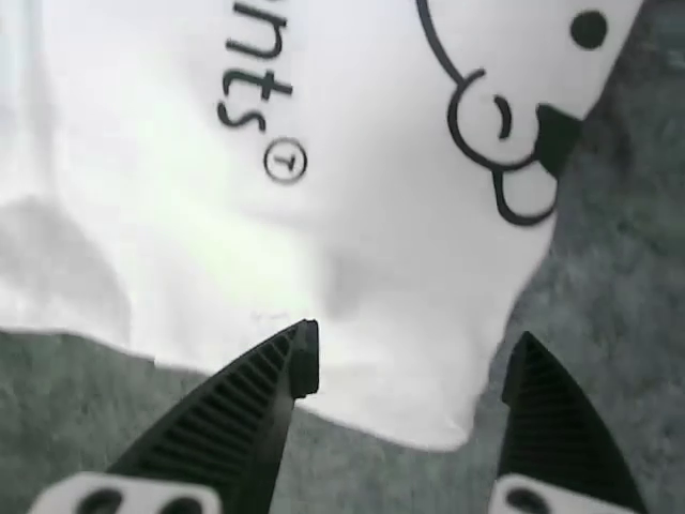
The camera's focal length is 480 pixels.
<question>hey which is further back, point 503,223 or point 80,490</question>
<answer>point 503,223</answer>
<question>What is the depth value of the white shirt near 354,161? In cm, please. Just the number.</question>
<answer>16</answer>
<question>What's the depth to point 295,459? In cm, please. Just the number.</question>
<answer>20</answer>
